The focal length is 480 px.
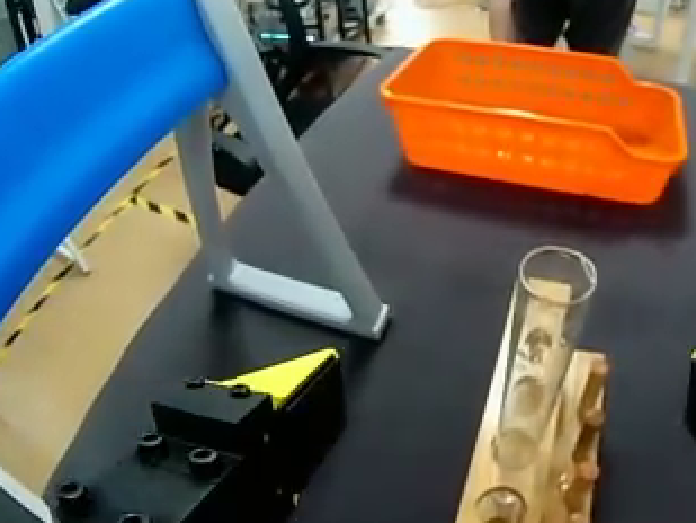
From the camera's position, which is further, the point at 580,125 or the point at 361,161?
the point at 361,161

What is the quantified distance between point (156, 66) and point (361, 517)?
10.53 inches

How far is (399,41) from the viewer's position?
2586mm

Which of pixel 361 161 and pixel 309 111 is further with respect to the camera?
pixel 309 111

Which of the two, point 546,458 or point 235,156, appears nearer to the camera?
point 546,458

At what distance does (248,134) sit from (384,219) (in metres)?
0.210

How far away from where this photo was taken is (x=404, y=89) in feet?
1.546

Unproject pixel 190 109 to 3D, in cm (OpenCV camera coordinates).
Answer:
(-8.1, -6.8, 21.7)

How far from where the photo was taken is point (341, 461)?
29.9cm

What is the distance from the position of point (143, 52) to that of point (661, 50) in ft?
9.935

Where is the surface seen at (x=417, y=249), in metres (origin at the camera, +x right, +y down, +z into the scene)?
(0.060, -0.011, 0.411)

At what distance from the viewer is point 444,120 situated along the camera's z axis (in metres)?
0.418

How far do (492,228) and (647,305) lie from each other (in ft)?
0.498

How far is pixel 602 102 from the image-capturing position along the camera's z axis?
1.468 feet

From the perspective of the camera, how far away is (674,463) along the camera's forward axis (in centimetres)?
23.5

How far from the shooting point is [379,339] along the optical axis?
0.352m

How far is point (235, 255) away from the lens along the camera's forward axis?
0.449 metres

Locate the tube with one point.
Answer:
(550, 325)
